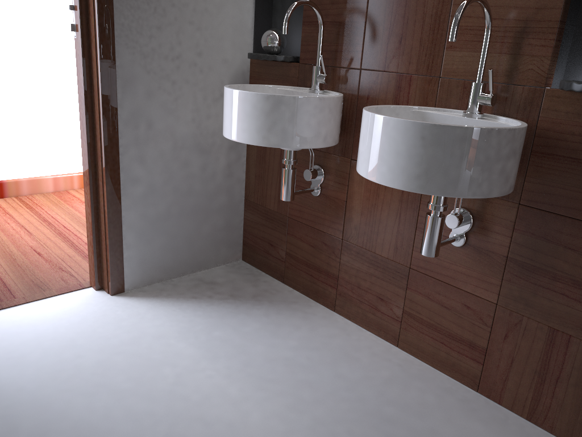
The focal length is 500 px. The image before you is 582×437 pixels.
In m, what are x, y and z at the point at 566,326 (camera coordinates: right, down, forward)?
(0.75, 0.30, 1.38)

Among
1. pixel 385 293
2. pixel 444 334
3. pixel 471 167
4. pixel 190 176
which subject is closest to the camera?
pixel 471 167

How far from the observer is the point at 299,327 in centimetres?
193

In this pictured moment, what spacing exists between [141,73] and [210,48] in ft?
1.05

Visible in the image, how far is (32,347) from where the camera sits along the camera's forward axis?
168 centimetres

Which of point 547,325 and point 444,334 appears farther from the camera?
point 444,334

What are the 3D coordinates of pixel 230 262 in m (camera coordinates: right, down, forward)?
(-0.29, 0.21, 2.44)

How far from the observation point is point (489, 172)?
3.85 ft

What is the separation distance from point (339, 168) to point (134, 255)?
3.00ft

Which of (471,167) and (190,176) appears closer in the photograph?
(471,167)

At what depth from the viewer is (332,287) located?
6.69ft

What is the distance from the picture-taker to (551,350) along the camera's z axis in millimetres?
1421

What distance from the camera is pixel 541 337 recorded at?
1.43 meters

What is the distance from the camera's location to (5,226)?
2.69 m

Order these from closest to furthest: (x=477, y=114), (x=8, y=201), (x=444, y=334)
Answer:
(x=477, y=114)
(x=444, y=334)
(x=8, y=201)

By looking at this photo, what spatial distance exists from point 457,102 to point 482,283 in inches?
21.9

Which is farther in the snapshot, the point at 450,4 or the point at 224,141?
the point at 224,141

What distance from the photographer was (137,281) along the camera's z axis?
2124mm

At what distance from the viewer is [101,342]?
68.5 inches

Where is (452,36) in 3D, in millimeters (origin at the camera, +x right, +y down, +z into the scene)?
(400, -449, 1246)

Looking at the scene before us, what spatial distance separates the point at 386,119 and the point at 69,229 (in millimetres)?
2088

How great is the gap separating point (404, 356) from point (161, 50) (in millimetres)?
1441

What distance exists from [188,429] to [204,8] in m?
1.53
